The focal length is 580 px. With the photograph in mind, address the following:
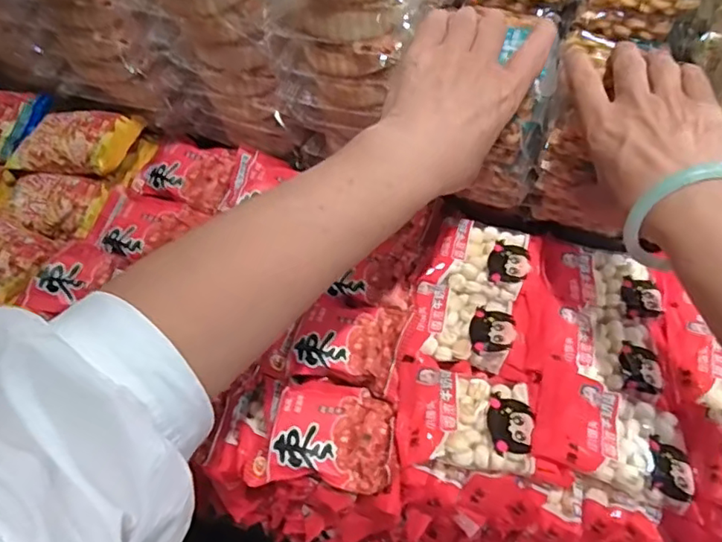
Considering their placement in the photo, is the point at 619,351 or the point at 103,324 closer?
the point at 103,324

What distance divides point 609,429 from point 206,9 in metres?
0.390

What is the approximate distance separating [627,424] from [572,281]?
0.421 ft

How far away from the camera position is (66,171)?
1.603 feet

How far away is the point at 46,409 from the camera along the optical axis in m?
0.209

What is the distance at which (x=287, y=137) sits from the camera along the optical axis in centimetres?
50.2

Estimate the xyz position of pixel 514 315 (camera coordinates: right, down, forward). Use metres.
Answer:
(0.118, 0.034, 0.447)

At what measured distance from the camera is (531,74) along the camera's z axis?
0.365 meters

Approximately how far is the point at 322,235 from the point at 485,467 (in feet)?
0.615

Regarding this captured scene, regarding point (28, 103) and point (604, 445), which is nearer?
point (604, 445)

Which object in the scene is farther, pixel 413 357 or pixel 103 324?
pixel 413 357

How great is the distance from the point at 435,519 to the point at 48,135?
425mm

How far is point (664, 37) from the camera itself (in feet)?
1.437

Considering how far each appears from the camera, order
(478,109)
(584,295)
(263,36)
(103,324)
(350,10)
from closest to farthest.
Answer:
(103,324) → (478,109) → (350,10) → (263,36) → (584,295)

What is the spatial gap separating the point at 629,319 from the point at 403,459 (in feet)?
0.727

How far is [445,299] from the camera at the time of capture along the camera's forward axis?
455 millimetres

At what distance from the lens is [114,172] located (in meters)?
0.499

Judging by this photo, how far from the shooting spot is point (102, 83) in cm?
48.8

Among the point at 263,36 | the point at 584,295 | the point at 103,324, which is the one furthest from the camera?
the point at 584,295

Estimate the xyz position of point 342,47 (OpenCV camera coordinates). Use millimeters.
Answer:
(-13, -154, 399)

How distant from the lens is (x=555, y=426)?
368 millimetres

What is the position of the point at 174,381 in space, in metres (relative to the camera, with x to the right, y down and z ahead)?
(-0.082, 0.048, 0.254)
